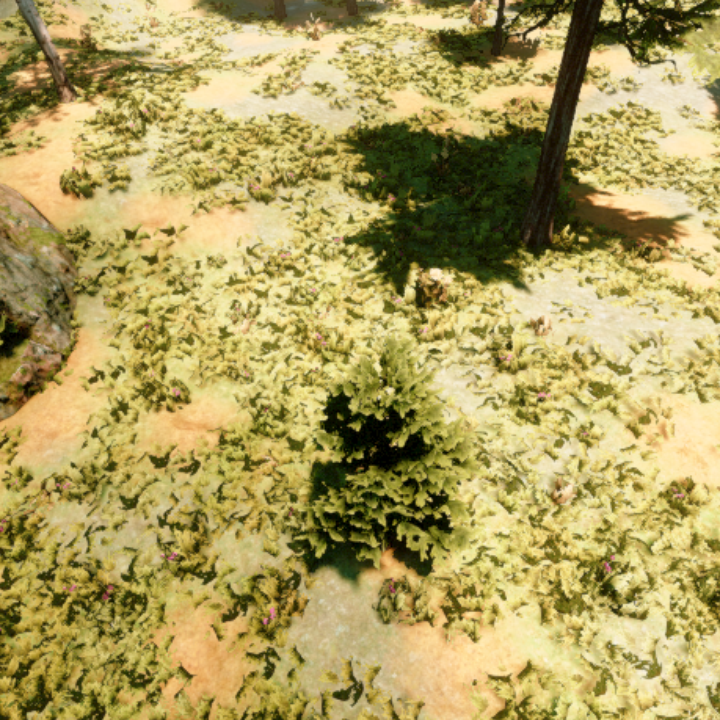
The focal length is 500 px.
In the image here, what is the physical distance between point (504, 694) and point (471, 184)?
10943mm

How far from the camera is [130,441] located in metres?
7.95

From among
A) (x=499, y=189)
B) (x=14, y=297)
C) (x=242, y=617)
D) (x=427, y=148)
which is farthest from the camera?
(x=427, y=148)

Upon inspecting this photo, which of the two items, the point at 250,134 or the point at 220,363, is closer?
the point at 220,363

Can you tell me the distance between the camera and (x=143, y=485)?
746 centimetres

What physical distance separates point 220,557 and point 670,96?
1855 centimetres

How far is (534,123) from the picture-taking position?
1518cm

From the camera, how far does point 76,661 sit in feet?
19.3

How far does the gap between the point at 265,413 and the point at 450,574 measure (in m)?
3.66

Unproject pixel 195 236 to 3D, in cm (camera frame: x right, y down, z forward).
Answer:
(-363, -269, 1081)

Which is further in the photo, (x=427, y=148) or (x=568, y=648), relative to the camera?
(x=427, y=148)

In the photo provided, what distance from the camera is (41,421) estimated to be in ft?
27.1

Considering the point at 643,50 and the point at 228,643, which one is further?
the point at 643,50

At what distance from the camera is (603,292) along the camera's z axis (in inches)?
383

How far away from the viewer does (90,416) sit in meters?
8.32

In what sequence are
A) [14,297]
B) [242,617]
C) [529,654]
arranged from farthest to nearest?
[14,297]
[242,617]
[529,654]

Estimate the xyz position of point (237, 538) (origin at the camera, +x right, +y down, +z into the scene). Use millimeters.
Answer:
(-1730, 2504, 6829)

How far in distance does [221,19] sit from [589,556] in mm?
23831

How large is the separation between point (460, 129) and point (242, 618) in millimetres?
13669

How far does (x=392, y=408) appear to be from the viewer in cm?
427

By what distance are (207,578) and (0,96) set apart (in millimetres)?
15821

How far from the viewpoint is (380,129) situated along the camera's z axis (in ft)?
46.7

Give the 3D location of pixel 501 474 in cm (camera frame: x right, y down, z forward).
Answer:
(198, 164, 726)
